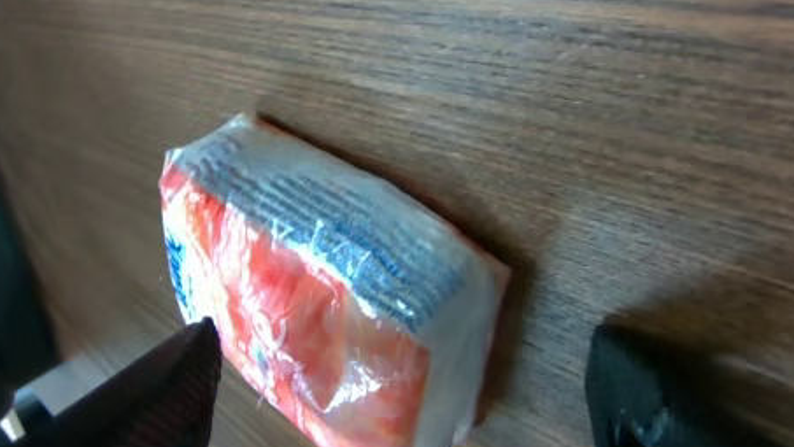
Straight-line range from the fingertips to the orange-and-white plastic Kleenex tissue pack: 1.4 cm.
